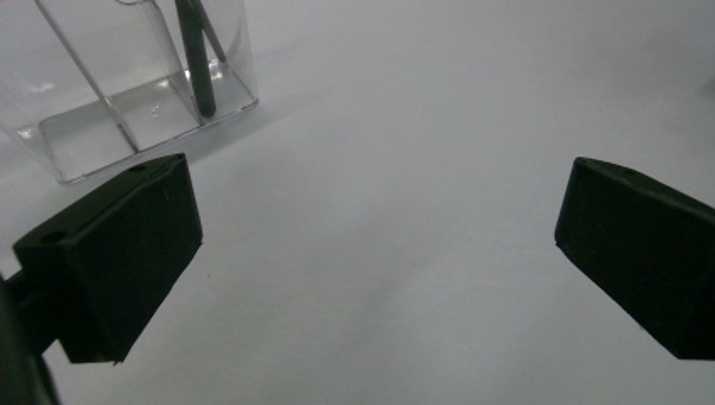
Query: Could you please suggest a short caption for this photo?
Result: Gripper facing a clear divided holder
Query: Which one is closer to the lens, pixel x=671, y=345 or pixel x=365, y=250, in this image?
Result: Pixel x=671, y=345
Query: I want to know how far the organiser at x=127, y=102 is from the camera.
Result: 23.6 centimeters
Query: Compare the point at x=196, y=64 with pixel x=413, y=59: which one is closer to the camera?
Result: The point at x=196, y=64
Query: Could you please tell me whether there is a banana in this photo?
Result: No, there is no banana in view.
Query: How long would a straight line from the organiser at x=127, y=102 to pixel x=413, y=59 be?
Result: 20.8 centimeters
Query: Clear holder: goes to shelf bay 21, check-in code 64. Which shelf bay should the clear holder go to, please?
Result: The clear holder should go to shelf bay 21.
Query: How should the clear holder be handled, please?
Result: Please grip it gently by its sides and keep it upright so that nothing inside tips out.
